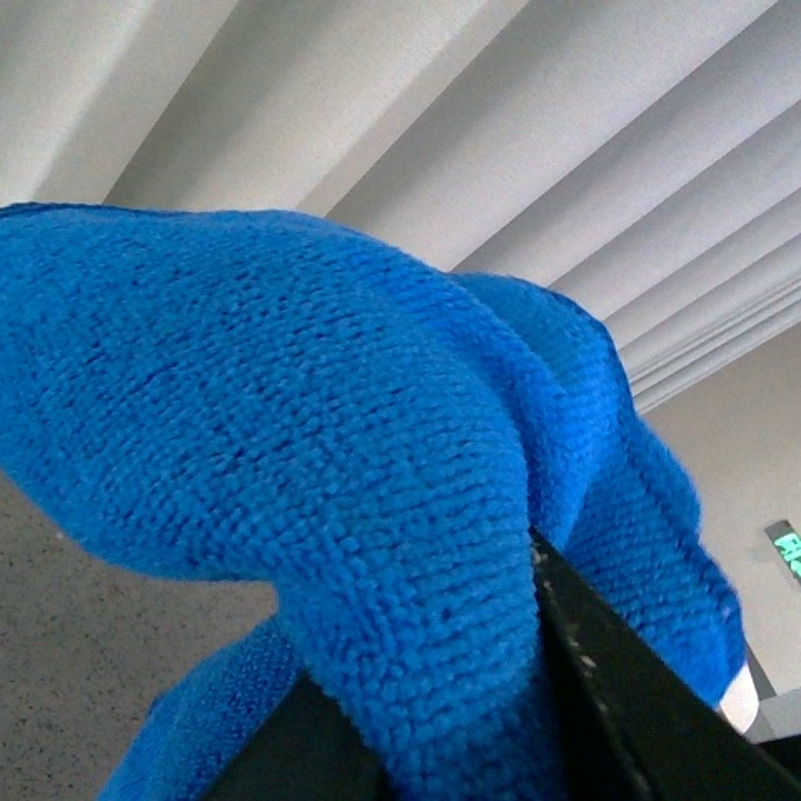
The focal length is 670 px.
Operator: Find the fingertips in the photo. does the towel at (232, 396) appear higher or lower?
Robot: higher
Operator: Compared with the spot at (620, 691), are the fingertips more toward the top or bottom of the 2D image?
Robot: top
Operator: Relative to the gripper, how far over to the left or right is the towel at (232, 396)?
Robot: left 3 centimeters
